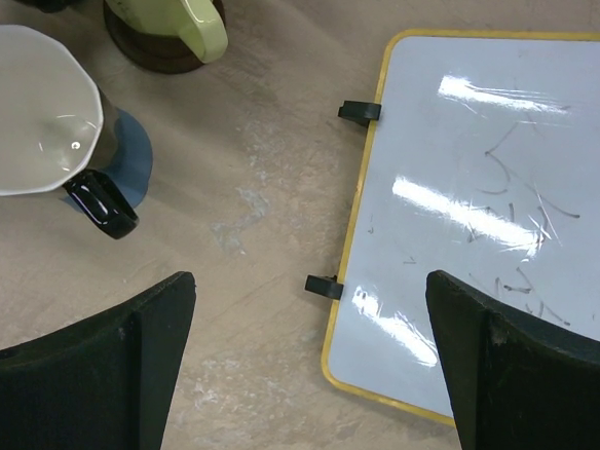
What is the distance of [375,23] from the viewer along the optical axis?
0.363m

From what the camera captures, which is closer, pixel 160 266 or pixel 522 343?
pixel 522 343

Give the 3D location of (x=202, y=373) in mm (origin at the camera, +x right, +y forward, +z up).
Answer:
(-81, 334, -123)

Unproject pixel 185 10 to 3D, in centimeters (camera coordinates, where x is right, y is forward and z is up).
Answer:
(-6.5, 23.1, 12.1)

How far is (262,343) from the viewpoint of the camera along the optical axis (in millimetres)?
344

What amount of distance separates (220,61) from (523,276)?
289mm

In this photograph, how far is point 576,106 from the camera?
0.923ft

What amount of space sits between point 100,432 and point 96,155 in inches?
6.92

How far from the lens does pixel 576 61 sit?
0.284 m

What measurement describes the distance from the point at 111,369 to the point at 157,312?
0.027 meters

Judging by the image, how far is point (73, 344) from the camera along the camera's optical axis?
0.083m

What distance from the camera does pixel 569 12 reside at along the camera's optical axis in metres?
0.408

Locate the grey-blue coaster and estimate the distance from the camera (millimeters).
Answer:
(134,158), 321 millimeters

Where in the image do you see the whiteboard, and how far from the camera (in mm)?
(491, 189), 297 mm

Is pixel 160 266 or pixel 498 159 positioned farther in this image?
pixel 160 266

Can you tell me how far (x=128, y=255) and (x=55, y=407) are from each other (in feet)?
0.878

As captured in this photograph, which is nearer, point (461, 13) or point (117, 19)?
point (117, 19)

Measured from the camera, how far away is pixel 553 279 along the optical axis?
276 millimetres

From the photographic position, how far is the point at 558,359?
68mm
